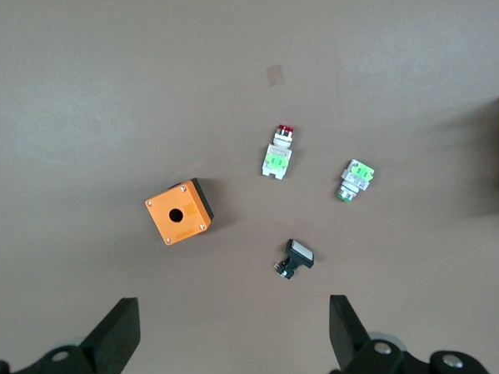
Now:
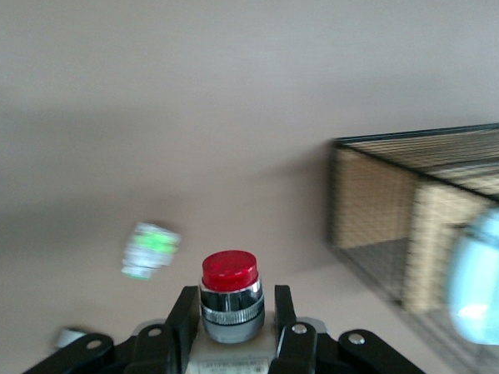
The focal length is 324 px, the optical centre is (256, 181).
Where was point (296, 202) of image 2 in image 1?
[476, 151]
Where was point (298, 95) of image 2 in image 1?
[480, 58]
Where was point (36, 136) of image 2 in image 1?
[289, 96]
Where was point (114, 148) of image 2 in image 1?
[336, 104]
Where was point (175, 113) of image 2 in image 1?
[380, 77]
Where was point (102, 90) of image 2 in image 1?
[333, 63]
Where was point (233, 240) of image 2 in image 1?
[420, 181]
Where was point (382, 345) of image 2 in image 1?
on the gripper
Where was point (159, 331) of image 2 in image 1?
on the gripper
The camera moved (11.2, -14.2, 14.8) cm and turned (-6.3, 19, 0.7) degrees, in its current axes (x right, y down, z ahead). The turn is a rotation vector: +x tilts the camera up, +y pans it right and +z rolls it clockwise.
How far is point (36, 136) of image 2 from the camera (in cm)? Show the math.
Match in image 1: (289, 96)
Lens distortion: small
Corrected for the turn = (289, 96) rotated by (6.3, -19, -0.7) degrees = (178, 54)
Parallax in x = 178 - 36 = 142 px
Pixels from centre = 178 - 256 = -78 px
Depth = (focal length · move right - pixels from centre · move ahead) / parallax = (324 · 11.2 - (-78) · 14.8) / 142 = (3628.8 - (-1154.4)) / 142 = 4783.2 / 142 = 33.7 cm
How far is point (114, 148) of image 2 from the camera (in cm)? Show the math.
Match in image 1: (336, 104)
Lens distortion: small
Corrected for the turn = (336, 104) rotated by (6.3, -19, -0.7) degrees = (226, 67)
Parallax in x = 226 - 114 = 112 px
Pixels from centre = 226 - 256 = -30 px
Depth = (focal length · move right - pixels from centre · move ahead) / parallax = (324 · 11.2 - (-30) · 14.8) / 112 = (3628.8 - (-444)) / 112 = 4072.8 / 112 = 36.4 cm
